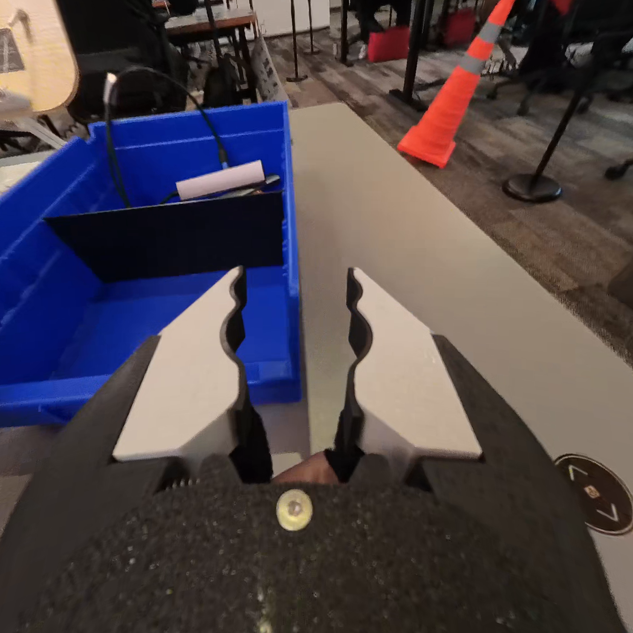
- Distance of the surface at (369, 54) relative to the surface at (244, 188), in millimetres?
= 4376
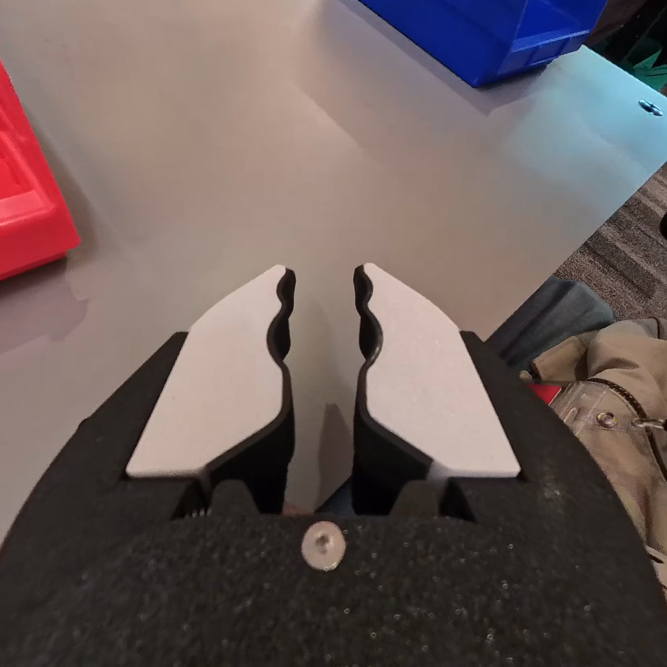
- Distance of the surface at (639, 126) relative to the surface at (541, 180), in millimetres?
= 249
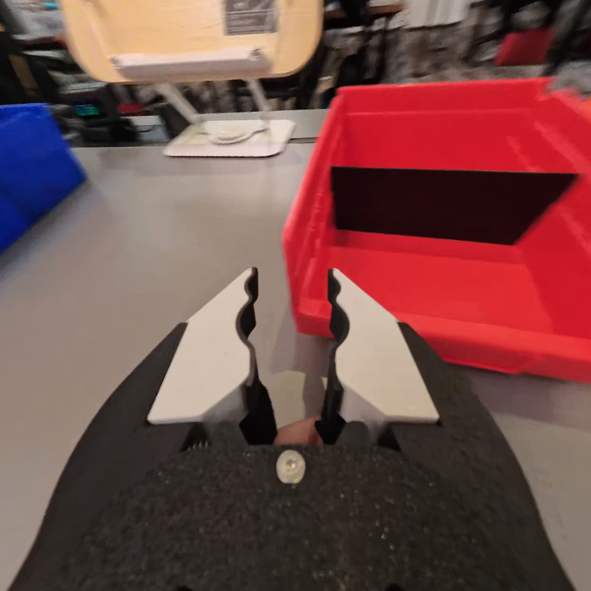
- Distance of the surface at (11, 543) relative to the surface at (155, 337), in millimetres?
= 137
